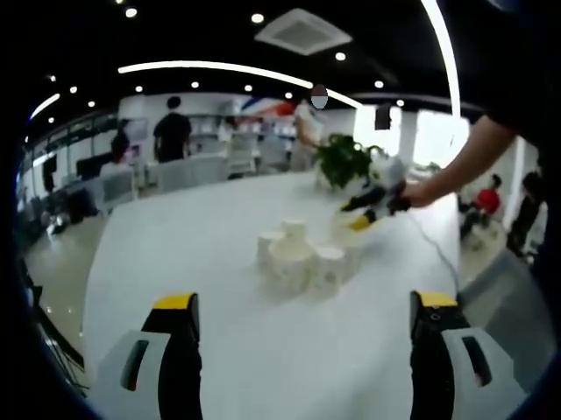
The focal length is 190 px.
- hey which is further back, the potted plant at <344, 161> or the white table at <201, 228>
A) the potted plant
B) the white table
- A
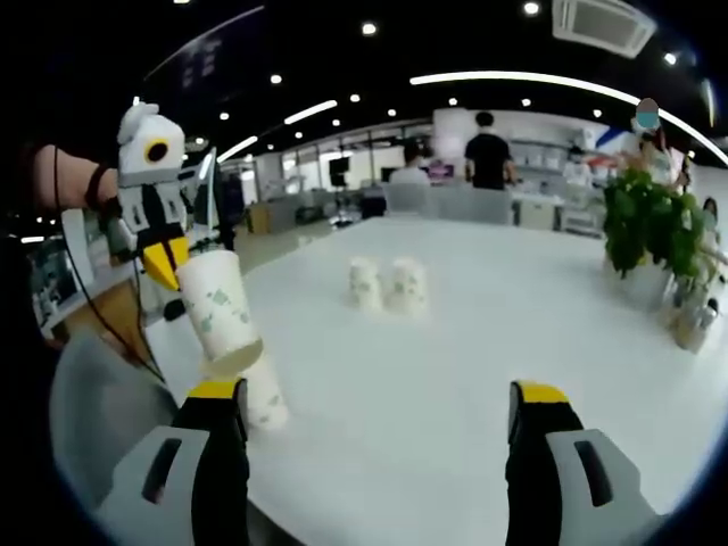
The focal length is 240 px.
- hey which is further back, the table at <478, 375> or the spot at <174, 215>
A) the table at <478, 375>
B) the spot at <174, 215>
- A
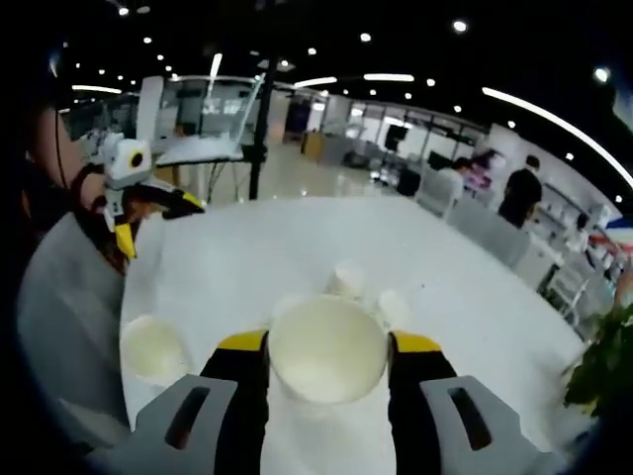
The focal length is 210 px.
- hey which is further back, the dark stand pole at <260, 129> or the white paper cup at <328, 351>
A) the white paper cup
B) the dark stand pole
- B
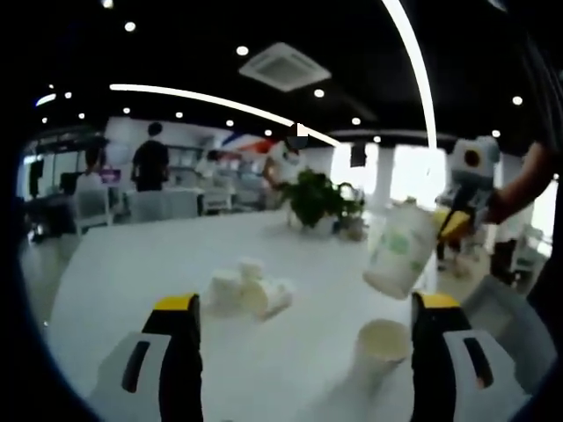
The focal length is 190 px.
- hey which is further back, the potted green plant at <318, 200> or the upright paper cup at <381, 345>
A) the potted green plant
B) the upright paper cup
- A
